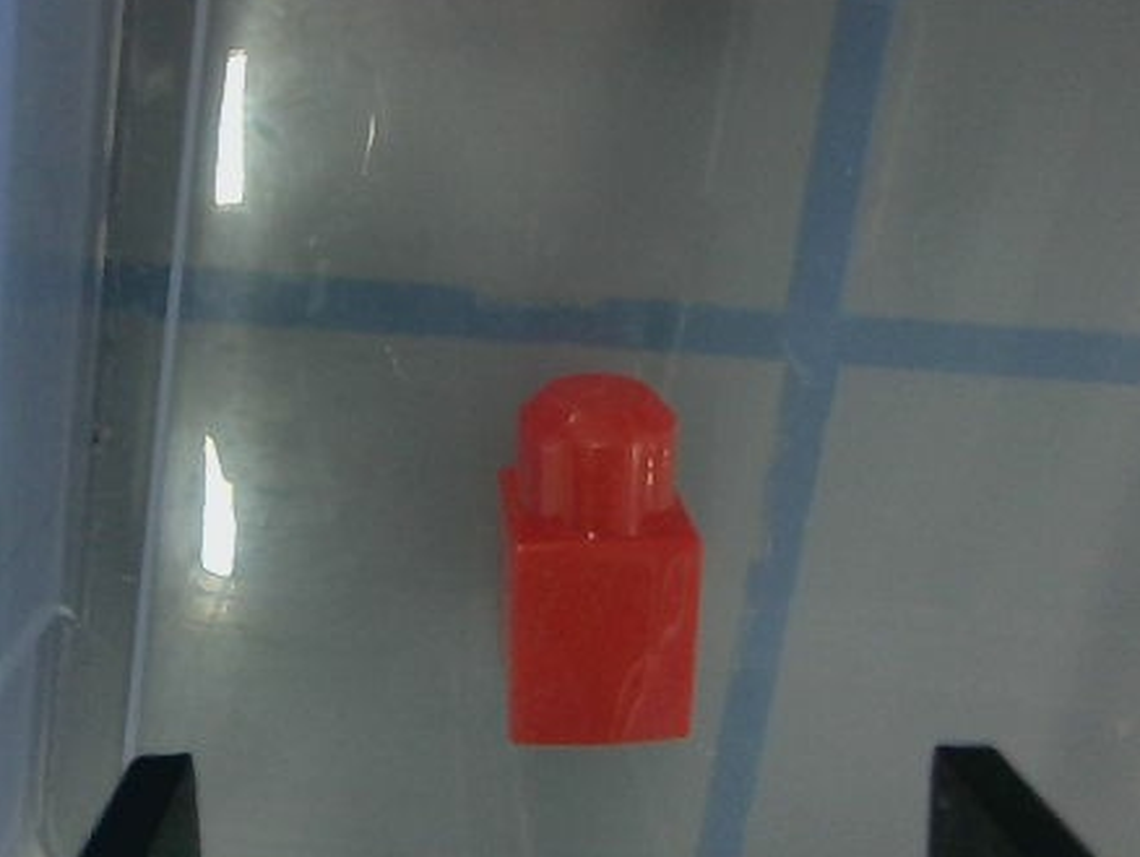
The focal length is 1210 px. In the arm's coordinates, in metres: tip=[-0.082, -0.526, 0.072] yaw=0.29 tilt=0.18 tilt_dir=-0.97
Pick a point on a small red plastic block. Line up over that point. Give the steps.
Small red plastic block: pixel (599, 603)
Where the gripper would land: (527, 636)
Error right in the image ≈ 0.011 m
Error up in the image ≈ 0.005 m
Image right, in the arm's axes = (cos(yaw), sin(yaw)) = (cos(0.29), sin(0.29)) = (0.958, 0.286)
Image up, in the arm's axes = (-sin(yaw), cos(yaw)) = (-0.286, 0.958)
Move = error right * image right + error up * image up = 0.011 * (0.958, 0.286) + 0.005 * (-0.286, 0.958) = (0.009, 0.008) m
Target = tip + move = (-0.082, -0.526) + (0.009, 0.008) = (-0.073, -0.518) m
Length of the move = sqrt(0.009^2 + 0.008^2) = 0.012 m
Lined up to begin with (within 0.02 m)? 0.012 < 0.02, so yes
